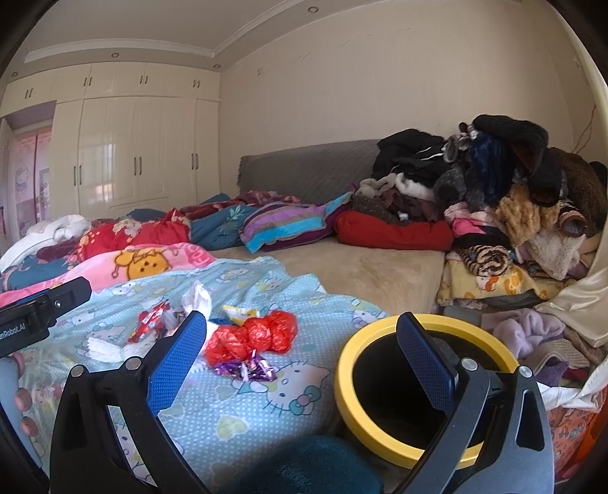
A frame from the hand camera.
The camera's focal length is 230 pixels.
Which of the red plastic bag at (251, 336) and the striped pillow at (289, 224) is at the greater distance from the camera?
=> the striped pillow
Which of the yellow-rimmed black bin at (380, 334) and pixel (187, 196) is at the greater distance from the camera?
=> pixel (187, 196)
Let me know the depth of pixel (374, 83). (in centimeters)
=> approx. 151.9 cm
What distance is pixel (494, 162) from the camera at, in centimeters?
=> approx. 62.5 cm
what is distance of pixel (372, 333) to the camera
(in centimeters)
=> approx. 32.0 cm
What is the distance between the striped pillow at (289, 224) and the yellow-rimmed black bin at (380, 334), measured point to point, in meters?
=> approx. 0.692 m
